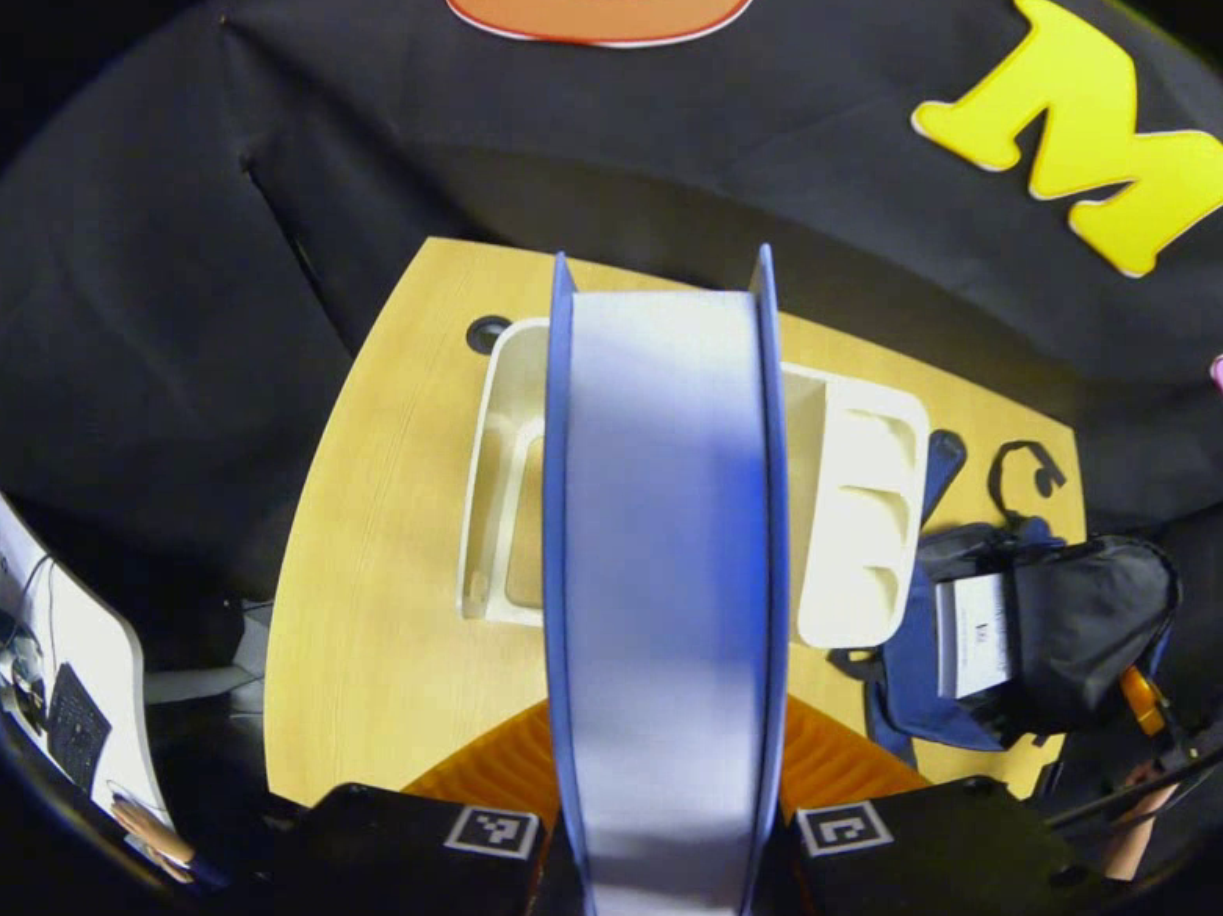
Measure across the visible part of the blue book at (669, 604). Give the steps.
Physical size ≈ 4.6 cm
Edges: (544, 604), (788, 604)
Size in pixels = 788 - 544 = 244 px
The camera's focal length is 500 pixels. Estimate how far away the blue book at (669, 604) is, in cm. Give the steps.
Depth = focal length × physical size / size in pixels = 500 × 4.6 / 244 = 9.4 cm
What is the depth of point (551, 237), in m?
0.520
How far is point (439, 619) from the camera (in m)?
0.429
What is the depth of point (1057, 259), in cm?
37.2
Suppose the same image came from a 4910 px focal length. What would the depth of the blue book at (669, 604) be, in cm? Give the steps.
Depth = focal length × physical size / size in pixels = 4910 × 4.6 / 244 = 92.6 cm
